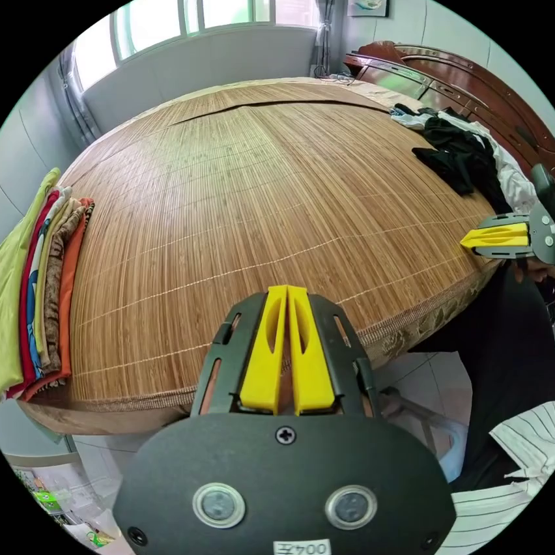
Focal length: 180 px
1. From where this photo was taken, how far away is the surface at x=126, y=255? No need to be exact.
about 31 cm
2. Say which is more distant from the camera: the surface at x=150, y=360 or the surface at x=341, y=162.
the surface at x=341, y=162
3. Which one is closer to the lens, the surface at x=283, y=148 or the surface at x=154, y=324, in this image?
the surface at x=154, y=324
4. What distance is there between the surface at x=126, y=255 and the surface at x=283, y=148? No need to be exact.
about 48 cm
5. Could you tell me how far apart the surface at x=239, y=243 and the surface at x=366, y=247 really are? No need to be exact.
about 22 cm
6. In the actual world, the surface at x=341, y=162 is how far from the surface at x=154, y=324? No need to be exact.
about 55 cm
7. Under 40 cm from the camera, the surface at x=239, y=243?
yes
